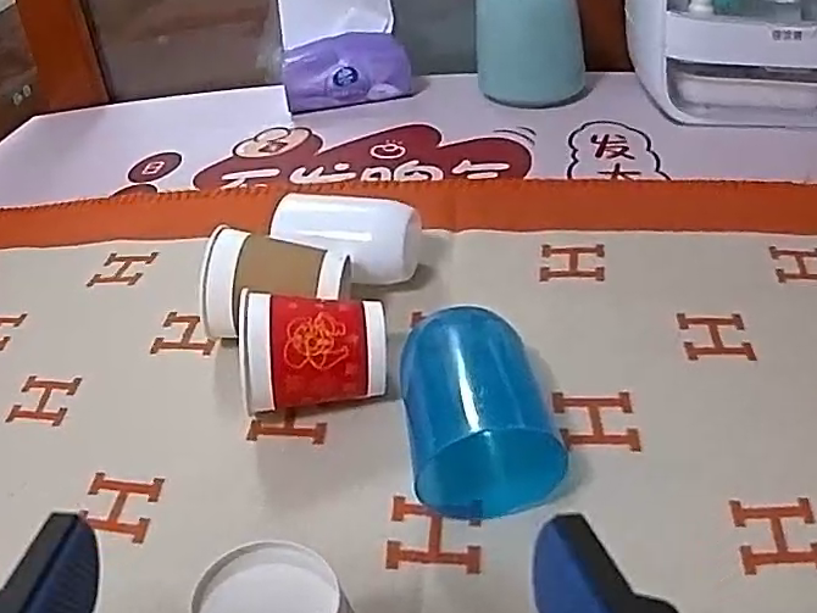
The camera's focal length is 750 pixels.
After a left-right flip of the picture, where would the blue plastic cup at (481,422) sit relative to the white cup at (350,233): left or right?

left

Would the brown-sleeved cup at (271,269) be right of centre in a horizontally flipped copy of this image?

yes

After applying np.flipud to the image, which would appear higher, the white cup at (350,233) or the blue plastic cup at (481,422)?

the blue plastic cup

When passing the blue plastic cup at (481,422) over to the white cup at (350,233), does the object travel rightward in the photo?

no

